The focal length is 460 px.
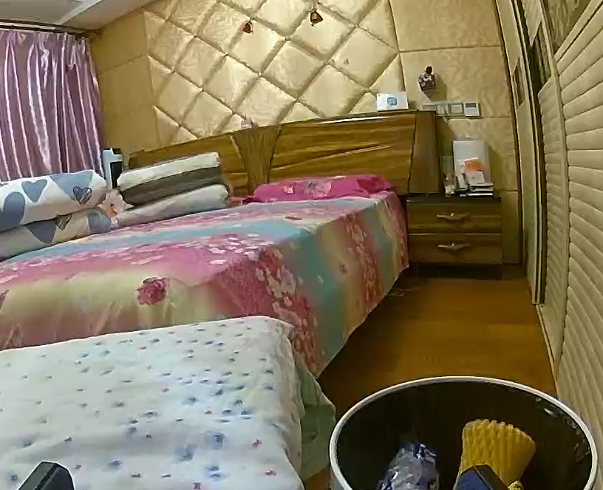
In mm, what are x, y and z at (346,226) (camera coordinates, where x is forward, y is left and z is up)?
(1423, -141, 59)

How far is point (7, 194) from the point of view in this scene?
1512 mm

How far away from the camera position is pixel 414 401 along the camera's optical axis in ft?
1.12

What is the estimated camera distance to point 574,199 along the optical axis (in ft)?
3.21

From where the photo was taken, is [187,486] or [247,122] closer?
[187,486]

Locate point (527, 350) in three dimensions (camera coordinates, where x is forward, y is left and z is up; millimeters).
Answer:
(1319, -740, -308)

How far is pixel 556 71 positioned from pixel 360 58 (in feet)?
5.16

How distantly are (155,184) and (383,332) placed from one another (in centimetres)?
118.0

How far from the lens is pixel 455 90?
7.514ft

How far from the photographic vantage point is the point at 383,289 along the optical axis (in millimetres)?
1643

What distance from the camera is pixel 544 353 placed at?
1.30m

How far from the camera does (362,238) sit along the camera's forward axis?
1.52m

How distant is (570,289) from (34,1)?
3157mm

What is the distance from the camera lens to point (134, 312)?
0.75m

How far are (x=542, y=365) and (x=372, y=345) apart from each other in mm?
564

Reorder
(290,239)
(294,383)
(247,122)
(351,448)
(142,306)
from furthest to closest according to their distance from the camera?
(247,122) > (290,239) > (142,306) > (294,383) > (351,448)

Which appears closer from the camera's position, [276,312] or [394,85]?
[276,312]
